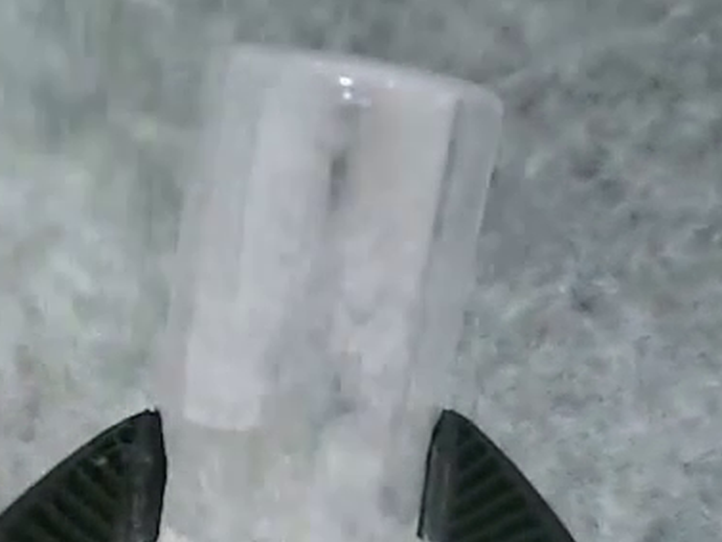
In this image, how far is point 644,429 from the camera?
6.13 inches

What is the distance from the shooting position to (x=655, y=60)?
0.471ft

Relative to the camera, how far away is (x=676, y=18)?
0.142 m

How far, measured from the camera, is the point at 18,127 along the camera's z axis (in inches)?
6.57

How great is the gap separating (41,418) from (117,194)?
0.053 m

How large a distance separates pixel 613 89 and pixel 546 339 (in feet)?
0.143

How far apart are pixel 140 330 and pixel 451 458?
75 mm

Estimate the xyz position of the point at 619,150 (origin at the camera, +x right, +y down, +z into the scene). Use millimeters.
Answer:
(42, -20, 147)

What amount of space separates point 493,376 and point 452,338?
0.013m

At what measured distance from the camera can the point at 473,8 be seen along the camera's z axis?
14.6cm

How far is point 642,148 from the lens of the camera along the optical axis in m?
0.146

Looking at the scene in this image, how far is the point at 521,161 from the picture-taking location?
0.150 metres

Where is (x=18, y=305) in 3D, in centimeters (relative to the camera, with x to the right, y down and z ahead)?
(-7.1, 0.7, 17.5)

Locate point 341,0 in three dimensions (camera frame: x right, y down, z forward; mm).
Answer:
(-3, -46, 150)

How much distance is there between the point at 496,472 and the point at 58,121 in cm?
10.6

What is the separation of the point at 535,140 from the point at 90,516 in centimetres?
9.3

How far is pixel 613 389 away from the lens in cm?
15.5

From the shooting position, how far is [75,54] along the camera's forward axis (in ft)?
0.529
